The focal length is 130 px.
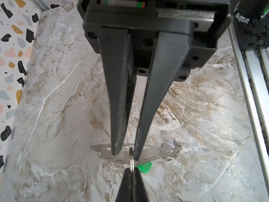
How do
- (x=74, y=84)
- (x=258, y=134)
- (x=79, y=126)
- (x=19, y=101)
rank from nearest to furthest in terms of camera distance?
(x=258, y=134), (x=79, y=126), (x=74, y=84), (x=19, y=101)

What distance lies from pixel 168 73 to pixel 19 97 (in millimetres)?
649

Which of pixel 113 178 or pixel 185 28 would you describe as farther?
pixel 113 178

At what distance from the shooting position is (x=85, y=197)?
323 mm

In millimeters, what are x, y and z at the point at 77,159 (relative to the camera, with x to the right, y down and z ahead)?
(-164, 156, 356)

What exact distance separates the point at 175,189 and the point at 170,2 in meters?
0.32

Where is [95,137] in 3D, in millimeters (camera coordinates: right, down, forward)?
(-112, 98, 362)

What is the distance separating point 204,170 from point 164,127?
119 mm

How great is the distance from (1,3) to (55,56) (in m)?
0.27

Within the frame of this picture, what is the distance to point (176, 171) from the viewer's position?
293mm

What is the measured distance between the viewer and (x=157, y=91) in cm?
8.0

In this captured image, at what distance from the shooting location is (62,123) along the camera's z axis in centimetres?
40.1

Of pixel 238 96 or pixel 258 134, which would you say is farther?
pixel 238 96

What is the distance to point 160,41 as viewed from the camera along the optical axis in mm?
78

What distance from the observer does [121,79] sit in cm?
8.2

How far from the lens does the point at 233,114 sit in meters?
0.30

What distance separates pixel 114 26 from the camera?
81 mm

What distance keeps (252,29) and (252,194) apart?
0.34m

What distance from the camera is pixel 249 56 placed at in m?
0.32

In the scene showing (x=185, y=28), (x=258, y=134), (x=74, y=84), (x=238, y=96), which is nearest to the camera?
(x=185, y=28)

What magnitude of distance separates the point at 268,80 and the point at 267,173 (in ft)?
0.61

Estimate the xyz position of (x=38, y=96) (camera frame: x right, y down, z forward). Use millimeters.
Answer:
(-351, -17, 458)

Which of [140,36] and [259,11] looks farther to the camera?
[259,11]
